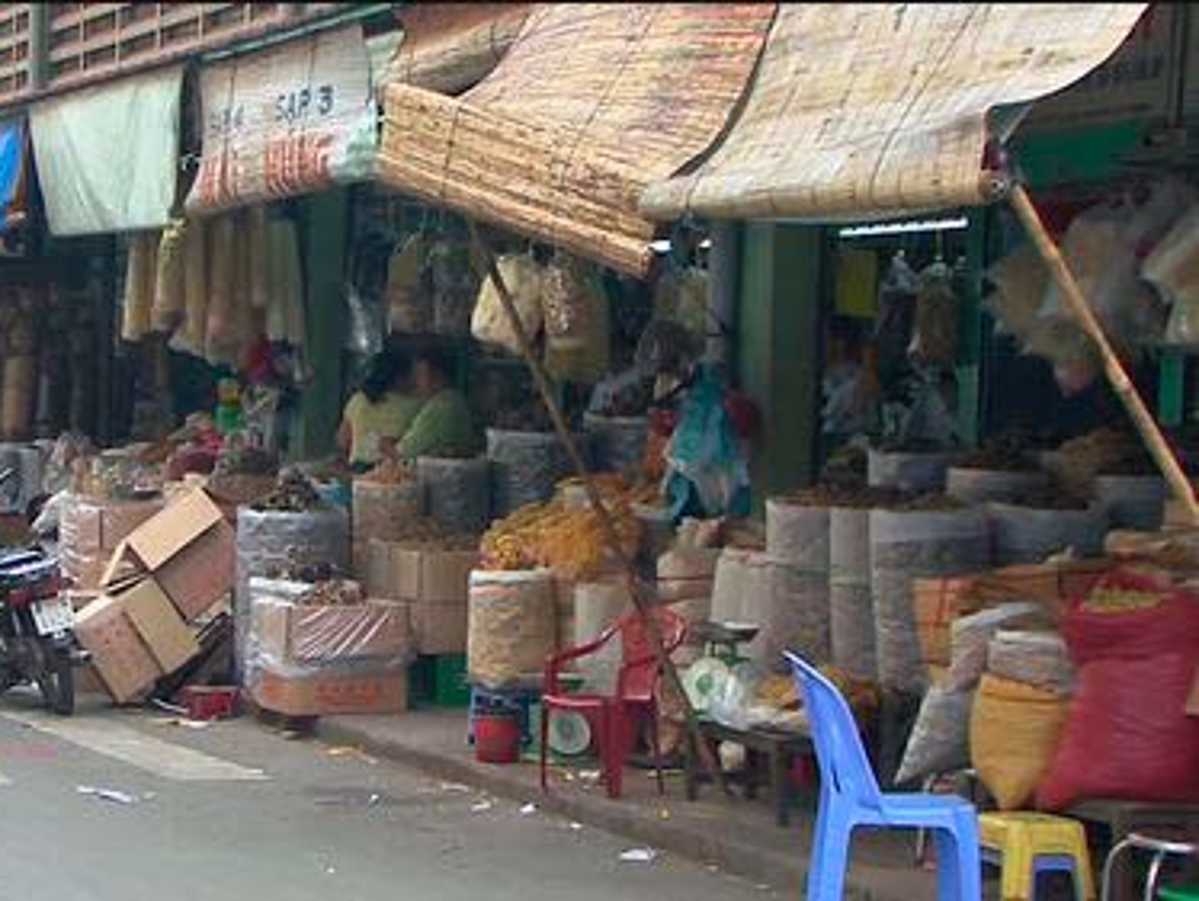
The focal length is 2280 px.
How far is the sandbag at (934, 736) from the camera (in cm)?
773.0
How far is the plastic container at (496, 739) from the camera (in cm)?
1036.7
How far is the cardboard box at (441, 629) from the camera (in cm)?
1178.9
